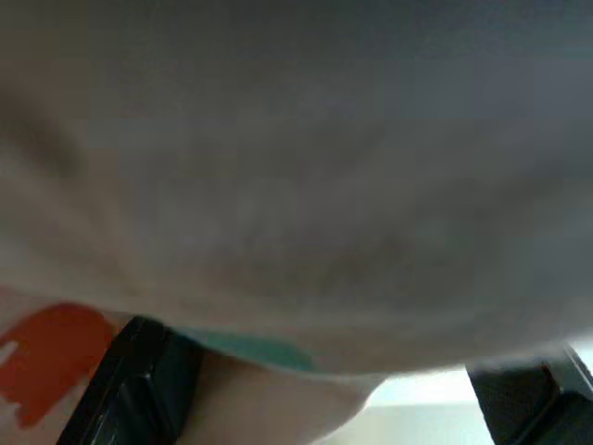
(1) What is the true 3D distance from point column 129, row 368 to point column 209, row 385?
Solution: ~0.8 inches.
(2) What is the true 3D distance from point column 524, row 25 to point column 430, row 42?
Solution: ~0.6 inches.
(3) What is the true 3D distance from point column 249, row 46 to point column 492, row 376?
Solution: ~3.2 inches.
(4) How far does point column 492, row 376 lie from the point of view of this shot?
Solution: ~3.1 inches.
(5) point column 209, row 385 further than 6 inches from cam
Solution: Nope.
